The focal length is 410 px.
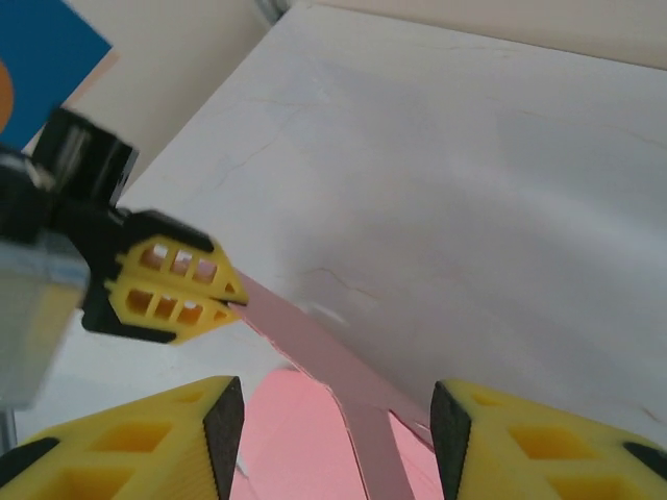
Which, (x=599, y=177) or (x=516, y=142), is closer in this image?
(x=599, y=177)

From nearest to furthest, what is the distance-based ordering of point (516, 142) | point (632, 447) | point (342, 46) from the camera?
point (632, 447) → point (516, 142) → point (342, 46)

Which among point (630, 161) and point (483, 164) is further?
point (483, 164)

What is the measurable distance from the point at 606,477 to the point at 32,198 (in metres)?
0.132

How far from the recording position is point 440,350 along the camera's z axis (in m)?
0.304

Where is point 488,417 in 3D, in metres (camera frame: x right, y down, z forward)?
(0.027, 0.029, 0.070)

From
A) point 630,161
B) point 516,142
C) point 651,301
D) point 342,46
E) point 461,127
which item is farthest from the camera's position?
point 342,46

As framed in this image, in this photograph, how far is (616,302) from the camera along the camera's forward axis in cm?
26.3

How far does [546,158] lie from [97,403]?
0.519m

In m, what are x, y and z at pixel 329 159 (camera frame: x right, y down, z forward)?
(-0.002, -0.099, 0.452)

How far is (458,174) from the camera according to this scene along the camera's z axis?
0.364m

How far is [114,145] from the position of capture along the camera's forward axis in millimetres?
174

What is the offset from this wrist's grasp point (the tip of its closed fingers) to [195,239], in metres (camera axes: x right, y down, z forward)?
(-0.061, -0.038, 0.086)

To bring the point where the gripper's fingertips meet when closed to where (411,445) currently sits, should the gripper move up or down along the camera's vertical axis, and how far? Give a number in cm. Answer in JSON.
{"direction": "down", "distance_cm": 10.1}

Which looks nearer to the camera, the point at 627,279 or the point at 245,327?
the point at 627,279

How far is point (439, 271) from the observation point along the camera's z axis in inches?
13.06

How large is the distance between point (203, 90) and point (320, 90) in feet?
0.938

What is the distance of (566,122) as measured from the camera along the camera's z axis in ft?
1.097

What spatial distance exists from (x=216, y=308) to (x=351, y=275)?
19.2 centimetres

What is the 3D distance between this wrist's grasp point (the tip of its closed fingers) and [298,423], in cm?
26.1

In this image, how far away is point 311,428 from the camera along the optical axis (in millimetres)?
323

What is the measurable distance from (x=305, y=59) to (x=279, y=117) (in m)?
0.101

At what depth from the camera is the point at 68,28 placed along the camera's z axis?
0.550 metres

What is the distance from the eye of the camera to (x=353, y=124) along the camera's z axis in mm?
458

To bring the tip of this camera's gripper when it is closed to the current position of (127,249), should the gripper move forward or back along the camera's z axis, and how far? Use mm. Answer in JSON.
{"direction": "forward", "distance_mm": 69}

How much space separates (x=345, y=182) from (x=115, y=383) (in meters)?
0.342

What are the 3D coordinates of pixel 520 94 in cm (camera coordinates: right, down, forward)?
(17.1, -14.1, 36.8)
